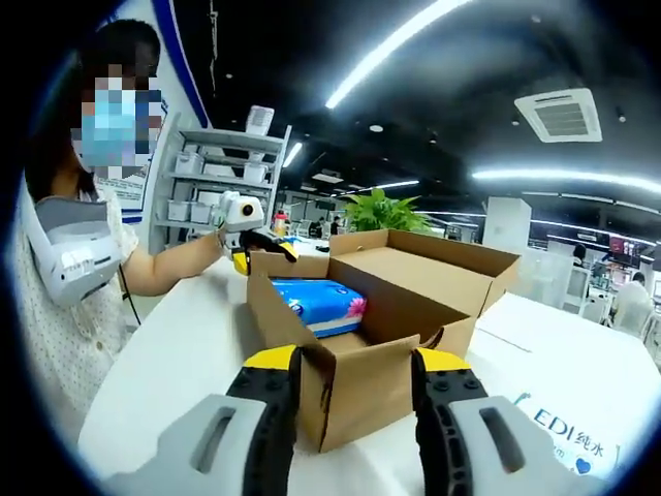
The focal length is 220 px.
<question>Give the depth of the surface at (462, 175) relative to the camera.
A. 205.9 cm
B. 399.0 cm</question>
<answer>B</answer>
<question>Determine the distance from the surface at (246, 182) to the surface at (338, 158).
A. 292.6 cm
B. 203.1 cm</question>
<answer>A</answer>
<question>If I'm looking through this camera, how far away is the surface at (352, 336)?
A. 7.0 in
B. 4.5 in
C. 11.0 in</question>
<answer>C</answer>
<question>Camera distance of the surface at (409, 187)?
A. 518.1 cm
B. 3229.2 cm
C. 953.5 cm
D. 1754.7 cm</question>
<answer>A</answer>
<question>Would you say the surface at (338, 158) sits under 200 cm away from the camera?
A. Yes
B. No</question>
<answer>B</answer>
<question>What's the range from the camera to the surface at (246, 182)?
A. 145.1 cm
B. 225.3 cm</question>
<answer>B</answer>
